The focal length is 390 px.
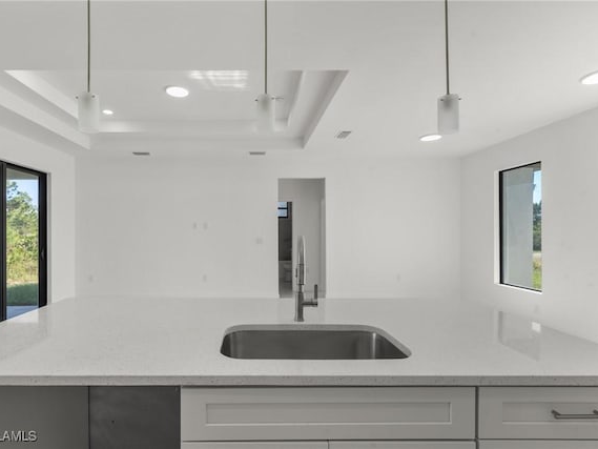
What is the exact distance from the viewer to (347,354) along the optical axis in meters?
1.50

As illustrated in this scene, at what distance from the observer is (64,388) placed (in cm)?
136

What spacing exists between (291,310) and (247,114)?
324 cm

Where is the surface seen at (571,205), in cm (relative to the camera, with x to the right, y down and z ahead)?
(259, -18, 366)

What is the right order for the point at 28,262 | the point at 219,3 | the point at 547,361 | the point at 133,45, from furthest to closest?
the point at 28,262 → the point at 133,45 → the point at 219,3 → the point at 547,361

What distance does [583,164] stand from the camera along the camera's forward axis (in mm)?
3524

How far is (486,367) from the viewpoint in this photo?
1015mm

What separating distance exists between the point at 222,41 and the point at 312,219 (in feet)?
20.0

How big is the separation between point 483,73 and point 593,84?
0.92 meters

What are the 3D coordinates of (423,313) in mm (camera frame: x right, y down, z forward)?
(552, 398, 1716)

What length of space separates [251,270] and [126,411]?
4493mm

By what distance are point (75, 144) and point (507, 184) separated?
543 centimetres

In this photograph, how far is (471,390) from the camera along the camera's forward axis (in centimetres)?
98

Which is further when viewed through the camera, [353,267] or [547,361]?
[353,267]

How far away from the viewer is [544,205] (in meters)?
4.01

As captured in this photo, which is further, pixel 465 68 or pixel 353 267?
pixel 353 267

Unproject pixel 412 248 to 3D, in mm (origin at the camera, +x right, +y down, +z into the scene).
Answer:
(1760, 375, 5977)

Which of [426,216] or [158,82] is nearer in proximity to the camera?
[158,82]

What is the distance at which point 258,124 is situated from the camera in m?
1.62

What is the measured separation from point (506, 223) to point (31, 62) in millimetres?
5086

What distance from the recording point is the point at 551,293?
3944mm

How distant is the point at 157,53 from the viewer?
221cm

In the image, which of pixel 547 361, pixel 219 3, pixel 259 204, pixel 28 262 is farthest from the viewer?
pixel 259 204
